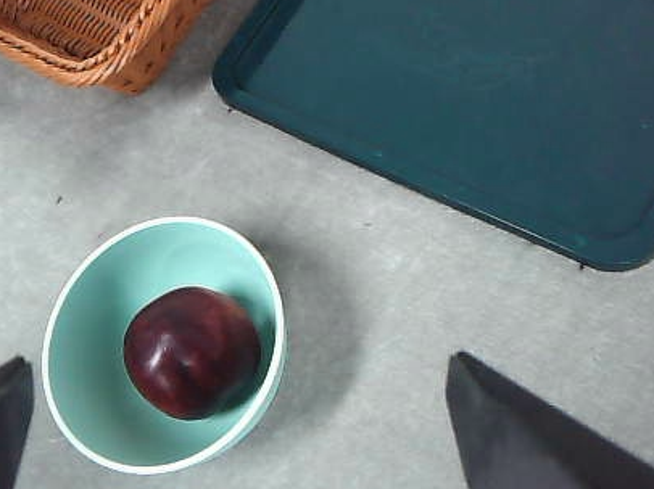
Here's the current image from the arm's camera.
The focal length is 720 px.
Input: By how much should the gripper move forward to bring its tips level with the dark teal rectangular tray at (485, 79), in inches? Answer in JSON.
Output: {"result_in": 11.4}
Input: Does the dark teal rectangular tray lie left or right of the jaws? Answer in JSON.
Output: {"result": "right"}
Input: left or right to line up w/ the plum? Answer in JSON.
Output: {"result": "left"}
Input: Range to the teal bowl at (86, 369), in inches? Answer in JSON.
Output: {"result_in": 14.0}
